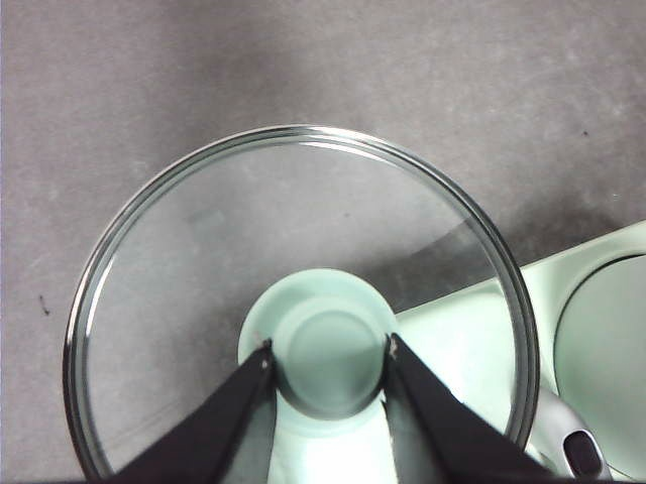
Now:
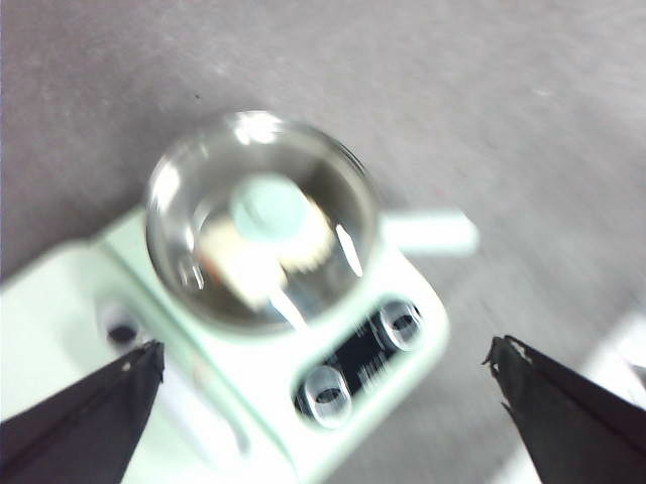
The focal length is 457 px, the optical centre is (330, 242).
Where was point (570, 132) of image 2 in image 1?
out of view
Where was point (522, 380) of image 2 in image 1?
on the gripper
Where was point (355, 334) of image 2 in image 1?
out of view
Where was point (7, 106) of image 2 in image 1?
[397, 89]
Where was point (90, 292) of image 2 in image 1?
[505, 355]
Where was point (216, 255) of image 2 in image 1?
out of view
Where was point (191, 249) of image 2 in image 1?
out of view
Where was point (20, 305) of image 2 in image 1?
[431, 340]
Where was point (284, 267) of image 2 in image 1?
out of view
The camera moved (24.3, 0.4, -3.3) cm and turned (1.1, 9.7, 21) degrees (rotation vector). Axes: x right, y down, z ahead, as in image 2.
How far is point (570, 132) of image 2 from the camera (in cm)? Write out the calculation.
In image 1: out of view, so can't triangulate
Depth ≈ 54.3 cm
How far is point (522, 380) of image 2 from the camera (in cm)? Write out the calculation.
In image 1: it moves with the camera, so can't triangulate
Depth ≈ 10.5 cm
